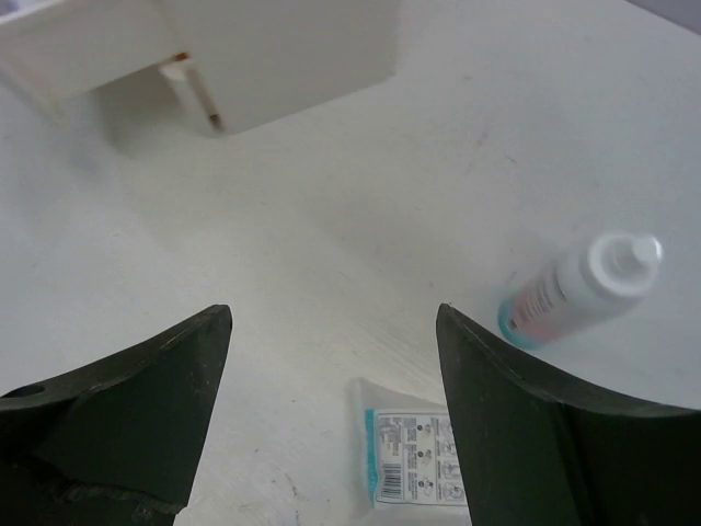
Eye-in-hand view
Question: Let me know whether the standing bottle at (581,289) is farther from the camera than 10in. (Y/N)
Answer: N

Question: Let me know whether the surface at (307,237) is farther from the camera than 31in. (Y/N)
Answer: N

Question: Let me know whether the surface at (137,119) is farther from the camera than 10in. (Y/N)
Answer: Y

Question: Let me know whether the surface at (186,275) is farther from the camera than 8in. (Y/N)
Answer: Y

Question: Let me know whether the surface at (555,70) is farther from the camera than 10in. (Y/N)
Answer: Y

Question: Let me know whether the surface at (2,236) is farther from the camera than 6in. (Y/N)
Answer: Y

